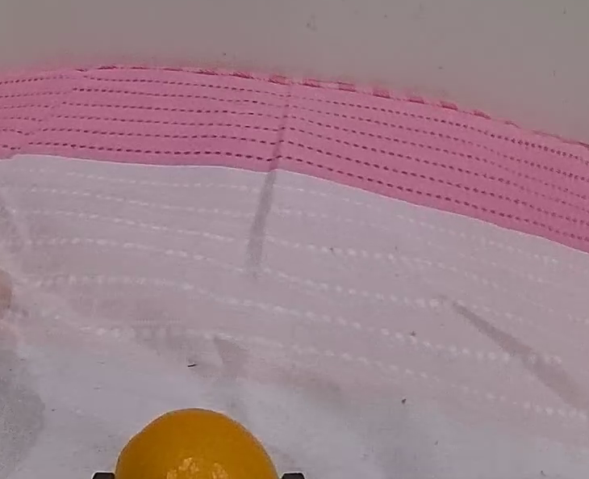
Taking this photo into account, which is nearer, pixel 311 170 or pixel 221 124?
pixel 311 170

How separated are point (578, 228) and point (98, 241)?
25.7cm

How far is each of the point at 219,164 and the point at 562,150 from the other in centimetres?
26.3

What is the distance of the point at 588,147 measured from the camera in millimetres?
362

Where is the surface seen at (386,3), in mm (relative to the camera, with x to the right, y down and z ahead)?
(72, -173, 331)

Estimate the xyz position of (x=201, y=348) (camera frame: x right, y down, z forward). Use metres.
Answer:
(-0.029, 0.034, 0.150)

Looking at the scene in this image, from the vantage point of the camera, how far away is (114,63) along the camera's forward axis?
1.170ft

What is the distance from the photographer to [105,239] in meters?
0.190

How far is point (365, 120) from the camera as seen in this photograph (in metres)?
0.313

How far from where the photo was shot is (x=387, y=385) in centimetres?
14.9

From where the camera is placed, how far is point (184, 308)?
0.164m

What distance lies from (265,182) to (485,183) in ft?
0.429

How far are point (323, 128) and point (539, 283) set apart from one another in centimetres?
15.2

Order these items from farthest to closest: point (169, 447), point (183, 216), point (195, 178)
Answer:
point (195, 178) → point (183, 216) → point (169, 447)

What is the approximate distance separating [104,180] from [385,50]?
230 millimetres

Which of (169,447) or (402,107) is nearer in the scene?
(169,447)

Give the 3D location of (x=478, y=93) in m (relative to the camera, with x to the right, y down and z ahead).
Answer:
(0.144, -0.119, 0.360)

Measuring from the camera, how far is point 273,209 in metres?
0.219

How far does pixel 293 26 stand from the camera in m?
0.344

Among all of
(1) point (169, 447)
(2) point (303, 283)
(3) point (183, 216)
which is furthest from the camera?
(3) point (183, 216)

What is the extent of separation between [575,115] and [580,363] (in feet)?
0.886

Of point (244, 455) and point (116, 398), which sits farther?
point (116, 398)

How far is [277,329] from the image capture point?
0.161m
